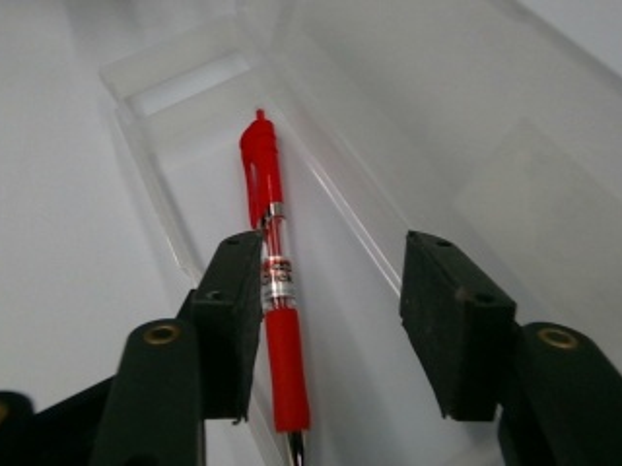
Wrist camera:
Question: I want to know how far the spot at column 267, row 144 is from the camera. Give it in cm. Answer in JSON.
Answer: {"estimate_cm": 17.6}

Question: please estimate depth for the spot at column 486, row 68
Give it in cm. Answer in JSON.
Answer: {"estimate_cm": 20.2}

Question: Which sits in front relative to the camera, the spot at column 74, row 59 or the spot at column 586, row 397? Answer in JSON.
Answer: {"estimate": "spot at column 586, row 397"}

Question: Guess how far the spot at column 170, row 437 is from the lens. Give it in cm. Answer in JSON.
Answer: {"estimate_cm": 5.0}

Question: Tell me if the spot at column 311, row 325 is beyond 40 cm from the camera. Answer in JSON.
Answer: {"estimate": false}

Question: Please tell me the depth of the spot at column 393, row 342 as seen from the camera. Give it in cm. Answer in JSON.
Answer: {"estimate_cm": 14.7}

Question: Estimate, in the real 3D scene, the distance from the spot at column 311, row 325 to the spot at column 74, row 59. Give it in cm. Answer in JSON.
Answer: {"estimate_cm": 20.1}

